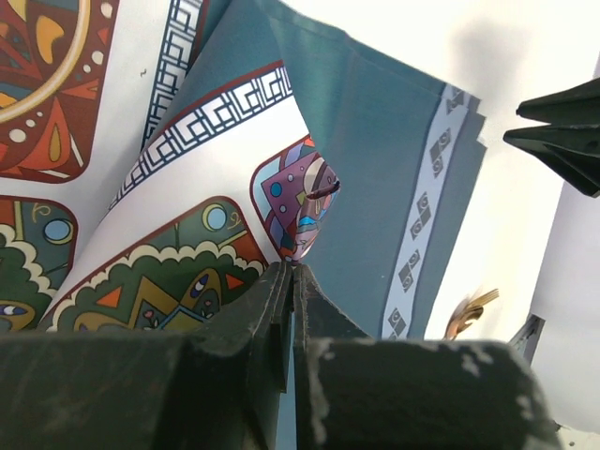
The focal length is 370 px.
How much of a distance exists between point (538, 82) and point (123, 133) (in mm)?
429

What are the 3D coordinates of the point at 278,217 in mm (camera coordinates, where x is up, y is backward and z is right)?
(5, -148, -10)

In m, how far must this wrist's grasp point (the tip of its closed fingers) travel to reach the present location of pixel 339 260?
0.11

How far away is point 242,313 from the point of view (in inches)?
3.55

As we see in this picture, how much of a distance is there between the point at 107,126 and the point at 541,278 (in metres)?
0.81

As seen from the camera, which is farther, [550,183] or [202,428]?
[550,183]

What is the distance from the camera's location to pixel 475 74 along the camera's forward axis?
0.30 m

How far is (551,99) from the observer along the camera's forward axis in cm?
26.1

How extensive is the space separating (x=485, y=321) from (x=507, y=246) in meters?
0.12

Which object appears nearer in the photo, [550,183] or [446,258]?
[446,258]

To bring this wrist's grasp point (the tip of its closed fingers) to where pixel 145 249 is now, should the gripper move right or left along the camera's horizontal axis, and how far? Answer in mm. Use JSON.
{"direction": "left", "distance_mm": 52}

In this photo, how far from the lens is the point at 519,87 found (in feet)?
1.20

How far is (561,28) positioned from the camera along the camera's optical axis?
38.9cm

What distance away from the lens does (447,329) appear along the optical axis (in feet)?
1.42

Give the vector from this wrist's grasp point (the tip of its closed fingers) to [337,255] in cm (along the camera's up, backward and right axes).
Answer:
(-0.2, -9.9, 2.7)

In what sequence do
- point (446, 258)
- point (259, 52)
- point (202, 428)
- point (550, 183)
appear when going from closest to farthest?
1. point (202, 428)
2. point (259, 52)
3. point (446, 258)
4. point (550, 183)

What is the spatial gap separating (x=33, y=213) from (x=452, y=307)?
408 millimetres

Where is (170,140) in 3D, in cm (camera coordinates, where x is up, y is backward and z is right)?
(3.2, -13.1, -4.8)

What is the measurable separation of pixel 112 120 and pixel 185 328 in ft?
0.27

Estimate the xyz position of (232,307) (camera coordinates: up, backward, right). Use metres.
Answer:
(-0.020, -0.094, -0.018)

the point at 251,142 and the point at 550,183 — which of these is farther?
the point at 550,183

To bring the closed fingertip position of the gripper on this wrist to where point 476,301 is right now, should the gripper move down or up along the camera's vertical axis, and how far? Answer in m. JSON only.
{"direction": "down", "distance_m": 0.076}

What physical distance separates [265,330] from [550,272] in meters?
0.79

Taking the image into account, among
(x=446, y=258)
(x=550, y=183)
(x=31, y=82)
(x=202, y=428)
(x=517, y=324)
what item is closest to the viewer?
(x=202, y=428)

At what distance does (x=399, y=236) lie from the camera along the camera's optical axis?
29.5cm

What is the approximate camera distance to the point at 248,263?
0.14m

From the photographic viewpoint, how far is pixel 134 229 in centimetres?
13.0
